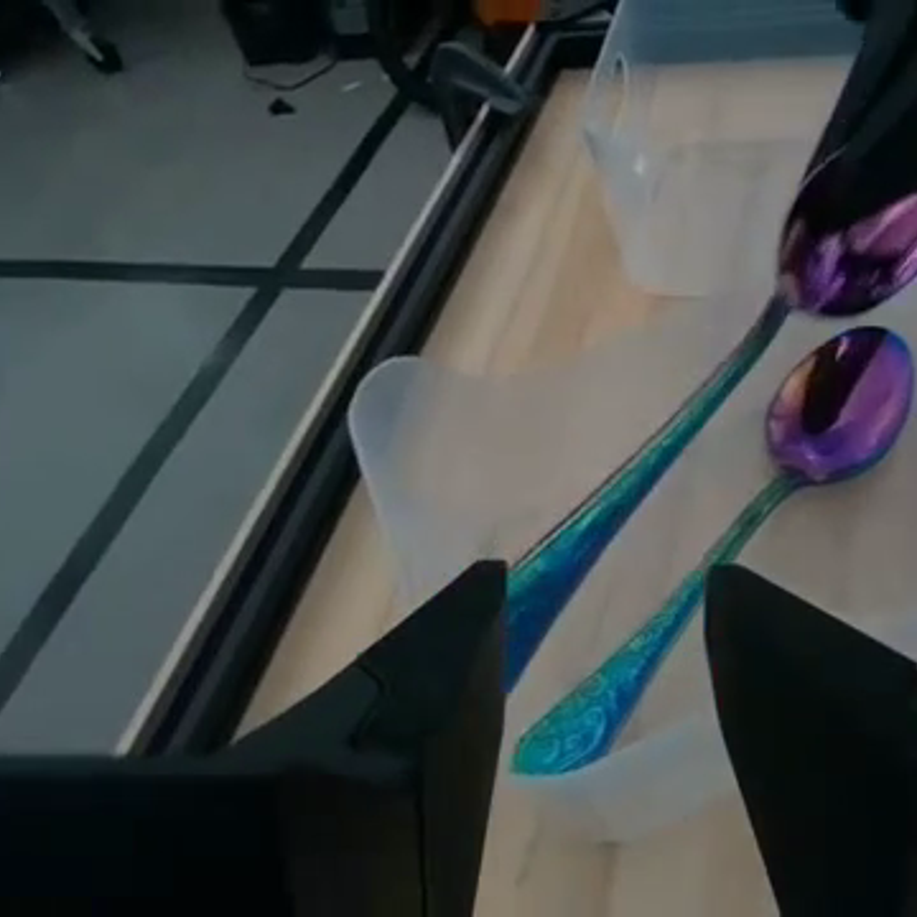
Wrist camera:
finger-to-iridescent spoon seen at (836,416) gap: 18.9 cm
